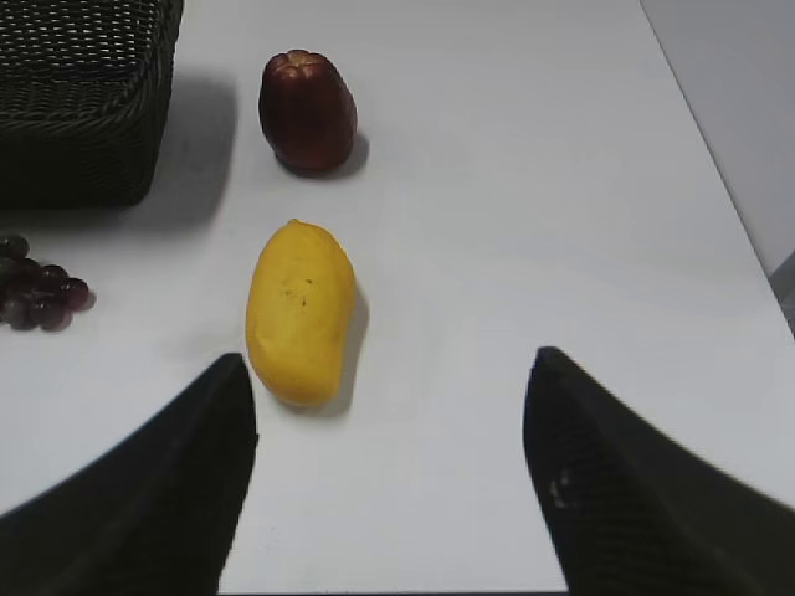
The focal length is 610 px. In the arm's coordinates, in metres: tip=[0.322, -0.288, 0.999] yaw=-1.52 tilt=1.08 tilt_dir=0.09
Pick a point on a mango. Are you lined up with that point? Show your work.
Mango: at (299, 311)
Where the gripper would land if lowered straight down: below the image
Offset right in the image: about -0.062 m
Offset up in the image: about 0.143 m
Image right, in the arm's axes = (cos(yaw), sin(yaw)) = (cos(-1.52), sin(-1.52)) = (0.051, -0.999)
Image up, in the arm's axes = (-sin(yaw), cos(yaw)) = (0.999, 0.051)
Move = offset right * image right + offset up * image up = -0.062 * (0.051, -0.999) + 0.143 * (0.999, 0.051) = (0.140, 0.069) m
Goal = tip + move = (0.322, -0.288) + (0.140, 0.069) = (0.462, -0.219) m
Length of the move = sqrt(0.140^2 + 0.069^2) = 0.156 m
Lined up (within 0.02 m)? 0.156 >= 0.02, so no
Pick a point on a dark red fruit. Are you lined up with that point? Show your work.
Dark red fruit: at (307, 109)
Where the gripper would land if lowered straight down: below the image
Offset right in the image: about -0.069 m
Offset up in the image: about 0.318 m
Image right, in the arm's axes = (cos(yaw), sin(yaw)) = (cos(-1.52), sin(-1.52)) = (0.051, -0.999)
Image up, in the arm's axes = (-sin(yaw), cos(yaw)) = (0.999, 0.051)
Move = offset right * image right + offset up * image up = -0.069 * (0.051, -0.999) + 0.318 * (0.999, 0.051) = (0.314, 0.085) m
Goal = tip + move = (0.322, -0.288) + (0.314, 0.085) = (0.636, -0.203) m
Length of the move = sqrt(0.314^2 + 0.085^2) = 0.325 m
Lined up (within 0.02 m)? 0.325 >= 0.02, so no
